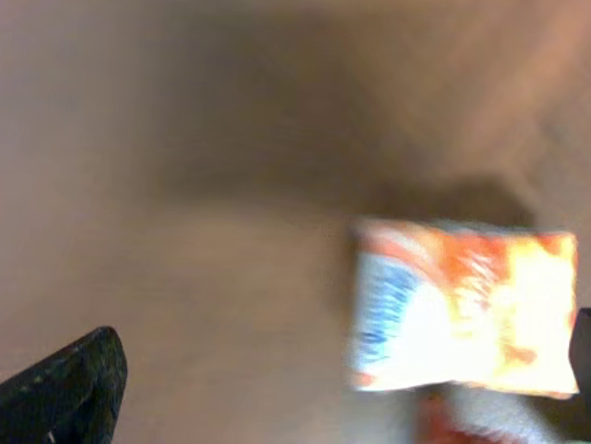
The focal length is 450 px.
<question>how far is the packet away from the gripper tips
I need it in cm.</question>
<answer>6.3 centimetres</answer>
